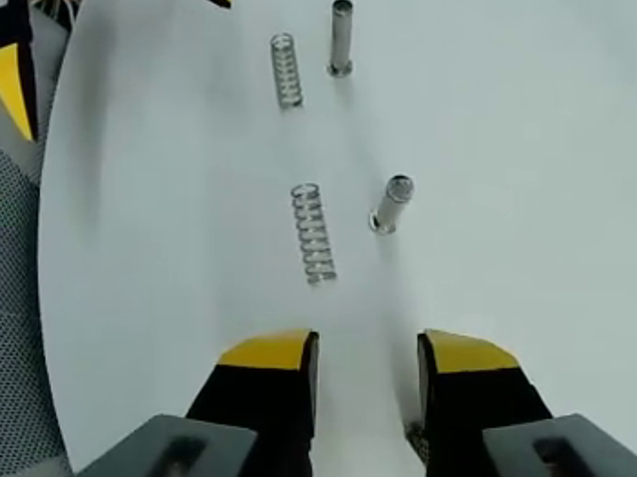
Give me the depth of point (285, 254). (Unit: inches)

about 8.3 inches

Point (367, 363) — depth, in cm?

about 19.4 centimetres

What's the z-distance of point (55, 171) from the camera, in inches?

about 8.9 inches

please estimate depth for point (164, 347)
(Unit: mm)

about 197 millimetres

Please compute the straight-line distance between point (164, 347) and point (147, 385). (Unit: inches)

about 1.0 inches

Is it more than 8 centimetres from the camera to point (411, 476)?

yes

